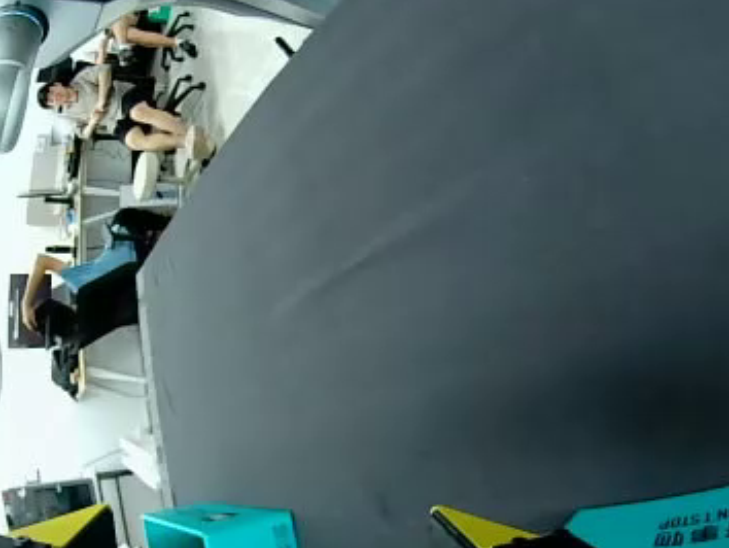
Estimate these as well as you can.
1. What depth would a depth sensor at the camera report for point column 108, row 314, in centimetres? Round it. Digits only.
201
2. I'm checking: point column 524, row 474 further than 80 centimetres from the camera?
no
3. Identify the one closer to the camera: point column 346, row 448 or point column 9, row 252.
point column 346, row 448
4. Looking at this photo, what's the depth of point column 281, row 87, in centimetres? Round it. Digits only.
64
